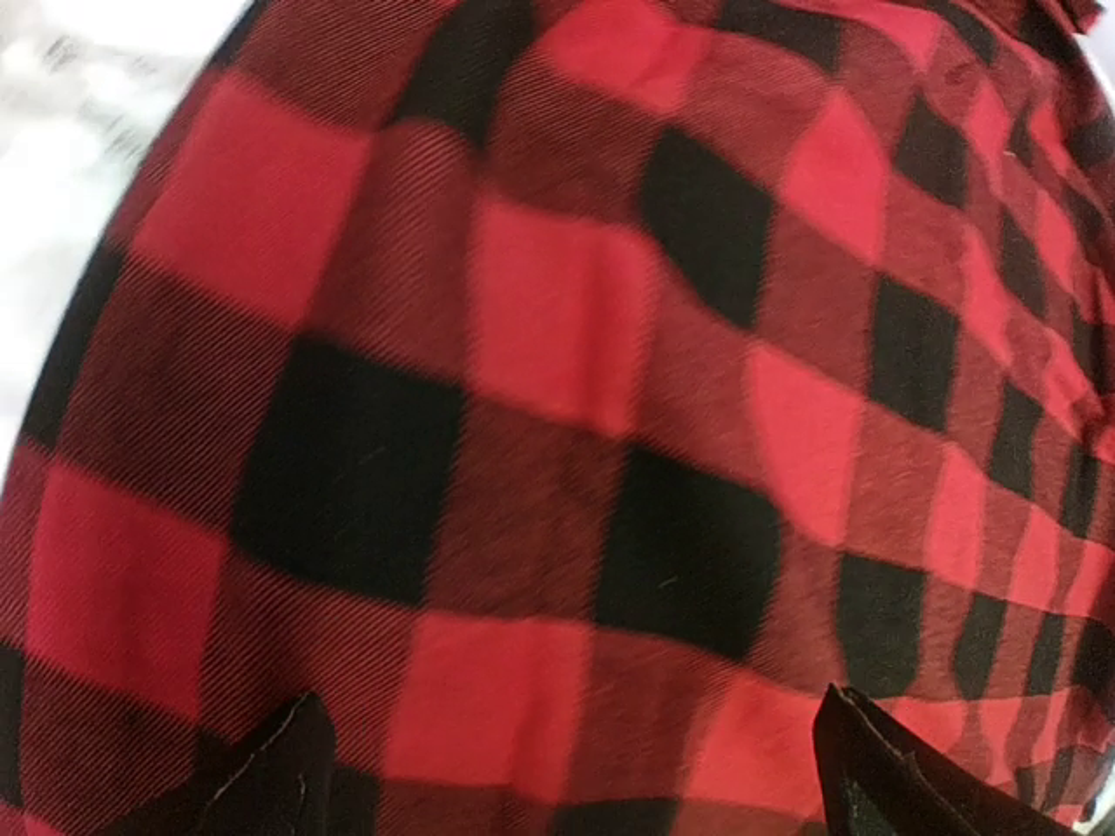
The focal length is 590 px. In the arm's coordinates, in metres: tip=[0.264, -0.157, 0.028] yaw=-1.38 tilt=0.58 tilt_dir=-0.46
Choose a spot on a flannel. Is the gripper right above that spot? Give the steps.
Flannel: pixel (560, 384)
Where the gripper would land: (537, 693)
Offset right in the image ~ 0.006 m
Offset up in the image ~ 0.063 m
Image right, in the arm's axes = (cos(yaw), sin(yaw)) = (cos(-1.38), sin(-1.38)) = (0.190, -0.982)
Image up, in the arm's axes = (-sin(yaw), cos(yaw)) = (0.982, 0.190)
Move = offset right * image right + offset up * image up = 0.006 * (0.190, -0.982) + 0.063 * (0.982, 0.190) = (0.063, 0.006) m
New position = tip + move = (0.264, -0.157) + (0.063, 0.006) = (0.327, -0.151) m
Distance to move = sqrt(0.063**2 + 0.006**2) = 0.063 m
Lined up (within 0.02 m)? 0.063 >= 0.02, so no
